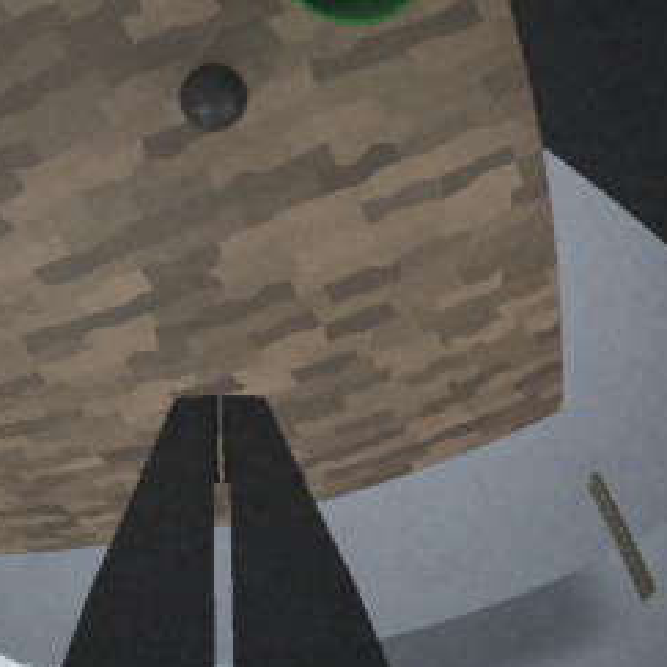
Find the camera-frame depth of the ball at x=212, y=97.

Approx. 27.1 centimeters

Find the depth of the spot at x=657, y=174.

Approx. 66.2 centimeters

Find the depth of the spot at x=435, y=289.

Approx. 44.5 centimeters

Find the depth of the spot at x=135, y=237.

Approx. 36.5 centimeters

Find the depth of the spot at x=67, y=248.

Approx. 36.0 centimeters

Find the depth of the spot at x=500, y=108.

Approx. 35.0 centimeters

